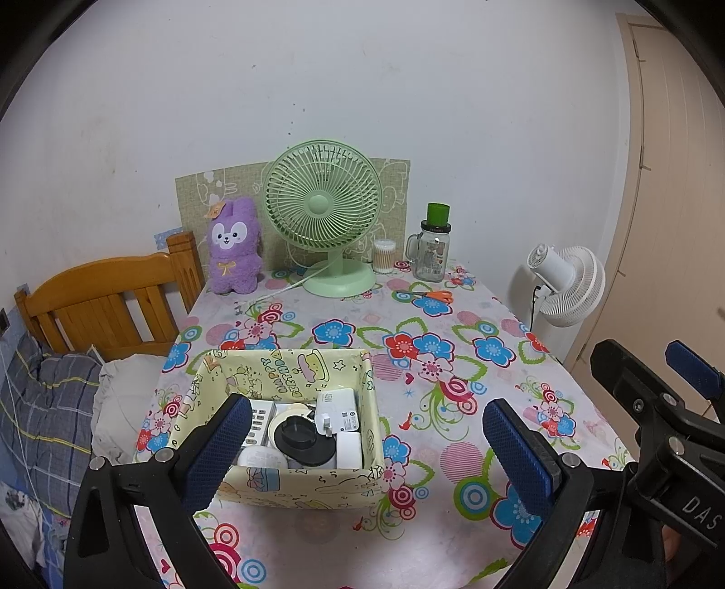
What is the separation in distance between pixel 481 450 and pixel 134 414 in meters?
0.582

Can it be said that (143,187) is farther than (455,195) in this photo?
No

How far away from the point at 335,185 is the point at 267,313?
0.281m

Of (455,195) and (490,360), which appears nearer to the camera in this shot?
(490,360)

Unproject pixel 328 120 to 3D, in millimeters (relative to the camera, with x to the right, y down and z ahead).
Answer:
(-86, -457, 530)

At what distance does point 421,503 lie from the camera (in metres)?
0.248

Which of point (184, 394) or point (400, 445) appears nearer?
point (400, 445)

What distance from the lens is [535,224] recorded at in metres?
0.800

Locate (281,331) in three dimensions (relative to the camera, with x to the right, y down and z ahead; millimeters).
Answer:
(-152, 28, 491)

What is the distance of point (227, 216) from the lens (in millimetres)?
559

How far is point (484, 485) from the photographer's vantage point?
0.259 metres

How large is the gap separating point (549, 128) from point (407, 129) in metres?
0.522

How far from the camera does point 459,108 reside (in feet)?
1.817

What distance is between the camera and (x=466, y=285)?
0.658m

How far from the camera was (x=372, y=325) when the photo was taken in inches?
20.25

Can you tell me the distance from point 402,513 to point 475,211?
0.775m

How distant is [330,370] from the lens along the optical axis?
0.318m
